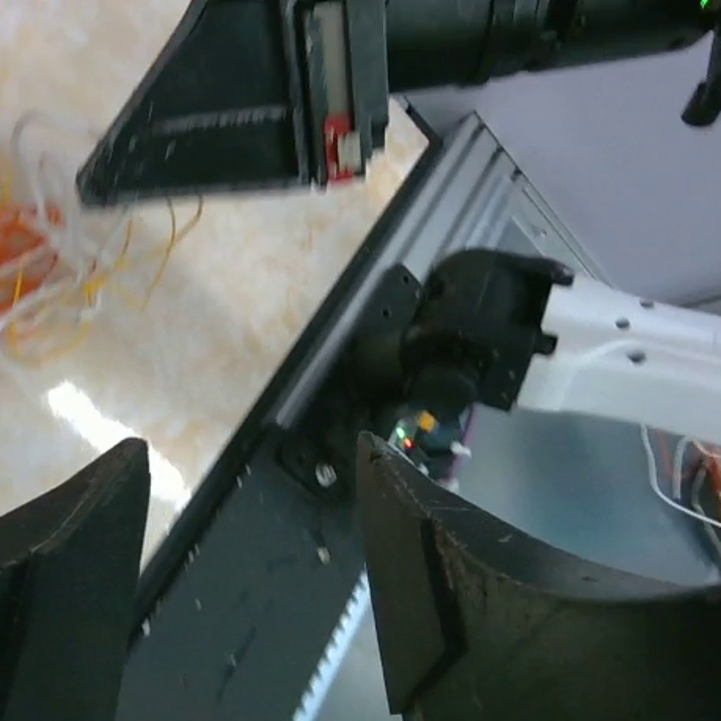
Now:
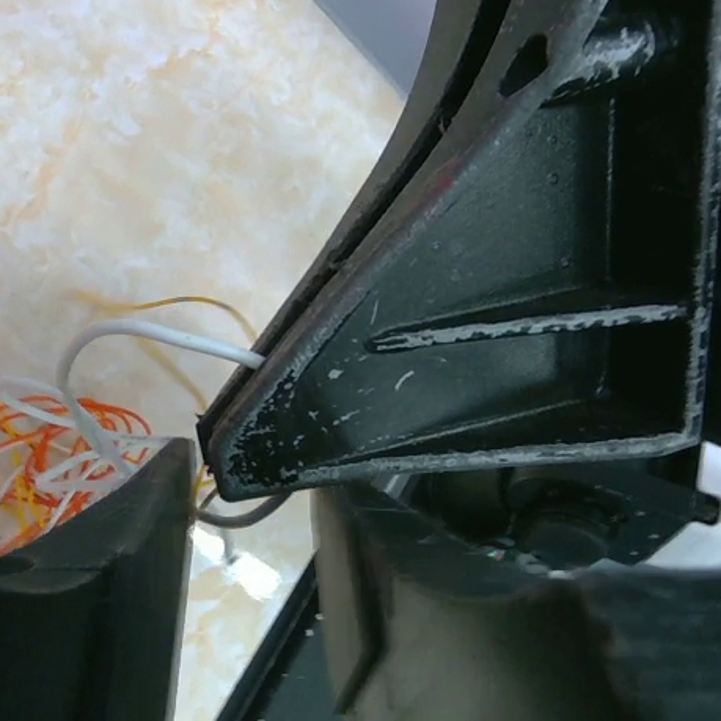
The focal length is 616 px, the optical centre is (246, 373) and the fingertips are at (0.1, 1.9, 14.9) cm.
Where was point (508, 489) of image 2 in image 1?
[403, 351]
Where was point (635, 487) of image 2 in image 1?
[488, 330]
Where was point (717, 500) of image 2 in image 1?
[553, 338]
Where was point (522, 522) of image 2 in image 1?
[414, 377]
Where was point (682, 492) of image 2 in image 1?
[524, 330]
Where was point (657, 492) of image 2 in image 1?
[505, 332]
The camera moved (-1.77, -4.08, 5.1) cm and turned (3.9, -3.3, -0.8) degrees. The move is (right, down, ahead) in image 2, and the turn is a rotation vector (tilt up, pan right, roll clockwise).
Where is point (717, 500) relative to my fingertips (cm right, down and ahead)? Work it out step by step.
In image 1: (553, 338)
Lens distortion: small
With the camera's turn undone = (553, 338) rotated by (-3.9, 3.3, 0.8) degrees = (598, 384)
Shift in x = 598 - 717 = -119 px
Pixels from centre = 598 - 246 = 352 px
Depth = (focal length * move right - pixels from centre * move ahead) / shift = (616 * (-1.77) - 352 * 5.1) / (-119) = (-1090.32 - 1795.2) / (-119) = -2885.52 / (-119) = 24.2 cm
Right of the camera ≈ 18.7 cm
Down from the camera ≈ 5.1 cm
From the fingertips = (right, down, depth) - fingertips = (18.7, 5.1, 24.2) - (0.1, 1.9, 14.9) = (18.6, 3.2, 9.3) cm
Is that point where the fingertips would close? no
